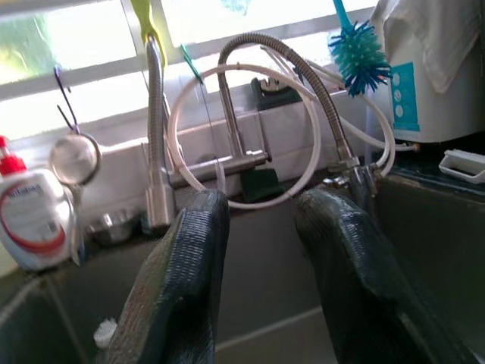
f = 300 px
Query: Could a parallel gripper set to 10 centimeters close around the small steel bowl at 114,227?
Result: yes
